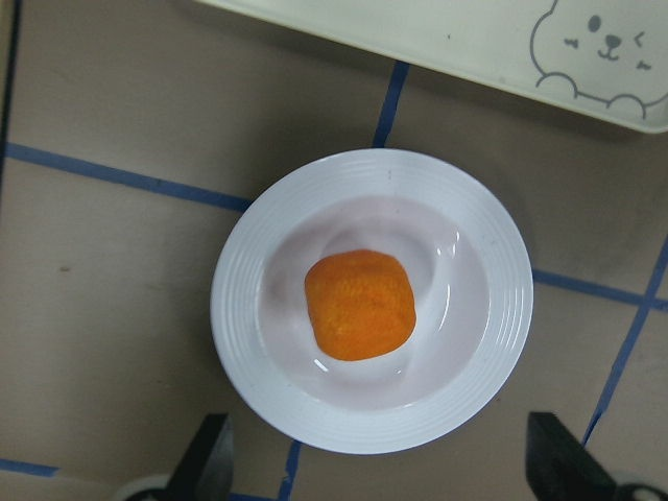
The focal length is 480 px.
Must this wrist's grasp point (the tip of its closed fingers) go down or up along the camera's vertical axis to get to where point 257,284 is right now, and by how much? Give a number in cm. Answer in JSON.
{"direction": "up", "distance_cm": 3.6}

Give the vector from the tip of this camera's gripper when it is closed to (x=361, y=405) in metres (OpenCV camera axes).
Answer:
(0.006, 0.057, 0.200)

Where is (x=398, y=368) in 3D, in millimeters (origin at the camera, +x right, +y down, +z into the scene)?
(47, 89, 368)

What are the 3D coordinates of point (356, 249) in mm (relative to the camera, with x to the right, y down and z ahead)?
(14, -2, 343)

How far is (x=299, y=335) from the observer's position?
0.351 metres

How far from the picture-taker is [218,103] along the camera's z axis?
319 millimetres

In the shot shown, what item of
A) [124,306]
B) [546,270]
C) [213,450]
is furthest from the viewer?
[546,270]

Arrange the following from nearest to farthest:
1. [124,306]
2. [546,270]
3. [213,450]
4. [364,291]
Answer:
[213,450] → [364,291] → [124,306] → [546,270]

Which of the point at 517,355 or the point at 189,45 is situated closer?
the point at 189,45

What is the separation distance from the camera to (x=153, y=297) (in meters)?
0.346

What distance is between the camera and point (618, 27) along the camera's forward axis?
330 mm

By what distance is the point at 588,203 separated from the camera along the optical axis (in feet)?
1.186

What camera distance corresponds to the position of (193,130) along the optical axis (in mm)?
321

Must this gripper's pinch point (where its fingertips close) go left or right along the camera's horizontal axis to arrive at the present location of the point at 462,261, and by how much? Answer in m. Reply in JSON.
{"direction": "right", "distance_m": 0.077}

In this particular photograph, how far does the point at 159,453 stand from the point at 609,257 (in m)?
0.381

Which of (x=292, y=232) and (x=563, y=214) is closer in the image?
(x=292, y=232)

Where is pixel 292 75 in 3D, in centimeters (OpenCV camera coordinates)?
(-2.9, -11.6, 31.9)

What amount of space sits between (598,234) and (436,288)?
132 mm

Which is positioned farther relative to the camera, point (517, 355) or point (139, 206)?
point (517, 355)

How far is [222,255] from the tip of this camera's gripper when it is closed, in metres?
0.180

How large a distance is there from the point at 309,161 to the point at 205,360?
166 mm

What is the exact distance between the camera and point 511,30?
0.324m

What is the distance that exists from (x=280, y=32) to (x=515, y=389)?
32.3cm

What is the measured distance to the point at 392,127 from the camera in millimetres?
334

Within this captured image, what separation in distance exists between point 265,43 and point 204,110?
0.059 m

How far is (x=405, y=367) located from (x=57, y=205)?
27.1cm

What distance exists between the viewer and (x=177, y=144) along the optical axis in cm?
32.2
